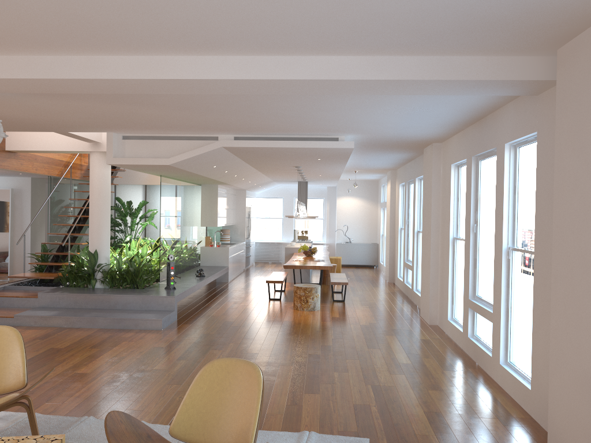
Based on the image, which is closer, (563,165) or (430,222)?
(563,165)

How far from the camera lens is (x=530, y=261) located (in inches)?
176

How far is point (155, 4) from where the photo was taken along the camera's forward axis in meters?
2.89

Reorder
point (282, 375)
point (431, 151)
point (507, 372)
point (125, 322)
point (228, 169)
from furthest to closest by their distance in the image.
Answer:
point (228, 169)
point (431, 151)
point (125, 322)
point (282, 375)
point (507, 372)

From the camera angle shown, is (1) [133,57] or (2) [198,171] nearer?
(1) [133,57]

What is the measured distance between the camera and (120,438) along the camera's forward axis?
8.75 feet

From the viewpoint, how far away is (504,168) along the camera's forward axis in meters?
4.92

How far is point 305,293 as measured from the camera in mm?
8532

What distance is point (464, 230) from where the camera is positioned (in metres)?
6.70

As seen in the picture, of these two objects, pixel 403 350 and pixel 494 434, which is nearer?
pixel 494 434

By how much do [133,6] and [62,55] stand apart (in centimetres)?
129

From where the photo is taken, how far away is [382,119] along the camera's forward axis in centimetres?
579

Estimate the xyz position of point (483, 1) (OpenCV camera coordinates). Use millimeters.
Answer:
(1020, -1195, 2778)

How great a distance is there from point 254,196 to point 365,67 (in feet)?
41.2

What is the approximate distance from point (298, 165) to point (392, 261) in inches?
164

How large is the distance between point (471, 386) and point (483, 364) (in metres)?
0.61

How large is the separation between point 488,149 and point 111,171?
828 cm

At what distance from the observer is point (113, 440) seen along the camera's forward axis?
8.56ft

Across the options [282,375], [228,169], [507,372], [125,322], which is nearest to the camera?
[507,372]

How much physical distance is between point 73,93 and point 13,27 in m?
1.48

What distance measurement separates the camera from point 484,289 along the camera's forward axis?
18.7ft

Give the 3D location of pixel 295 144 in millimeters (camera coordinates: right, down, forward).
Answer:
(4, -1046, 6949)

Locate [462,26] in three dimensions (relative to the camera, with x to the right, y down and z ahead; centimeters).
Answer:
(103, -120, 316)
